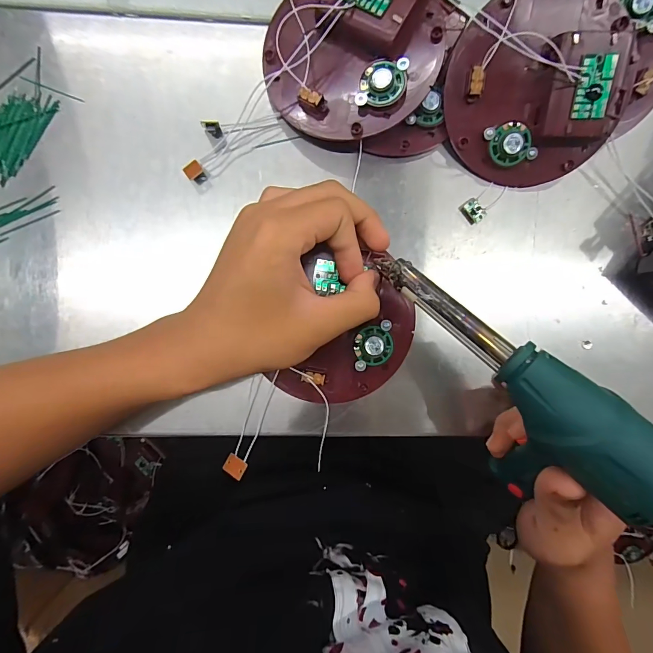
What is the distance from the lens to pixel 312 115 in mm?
247

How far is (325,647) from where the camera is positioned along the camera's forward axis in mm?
224

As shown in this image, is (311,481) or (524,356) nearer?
(524,356)

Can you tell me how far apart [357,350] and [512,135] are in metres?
0.183

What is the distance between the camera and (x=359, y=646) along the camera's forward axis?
0.226 meters

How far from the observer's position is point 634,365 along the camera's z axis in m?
0.279

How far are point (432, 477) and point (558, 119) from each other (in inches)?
12.55

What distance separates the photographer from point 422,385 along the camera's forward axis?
35.4 cm

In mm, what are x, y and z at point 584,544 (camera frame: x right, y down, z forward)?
(146, 122, 208)

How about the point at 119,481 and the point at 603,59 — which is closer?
the point at 603,59

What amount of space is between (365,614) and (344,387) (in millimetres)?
156

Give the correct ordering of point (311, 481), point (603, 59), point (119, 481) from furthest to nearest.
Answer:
1. point (119, 481)
2. point (311, 481)
3. point (603, 59)

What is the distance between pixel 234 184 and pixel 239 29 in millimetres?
109

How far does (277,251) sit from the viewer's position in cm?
18.6

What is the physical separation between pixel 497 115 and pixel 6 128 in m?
0.339

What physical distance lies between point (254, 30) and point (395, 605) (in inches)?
16.87

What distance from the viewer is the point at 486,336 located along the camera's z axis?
0.195m

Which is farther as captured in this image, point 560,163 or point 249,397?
point 249,397

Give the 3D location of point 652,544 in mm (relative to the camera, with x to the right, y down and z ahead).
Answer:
(544, 361, 613)

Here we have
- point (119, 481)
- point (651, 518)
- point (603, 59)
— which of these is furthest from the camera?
point (119, 481)

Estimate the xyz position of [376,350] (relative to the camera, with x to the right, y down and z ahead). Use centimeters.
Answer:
(3.5, 1.6, 25.5)

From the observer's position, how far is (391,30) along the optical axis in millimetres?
218

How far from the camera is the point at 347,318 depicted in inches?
8.54
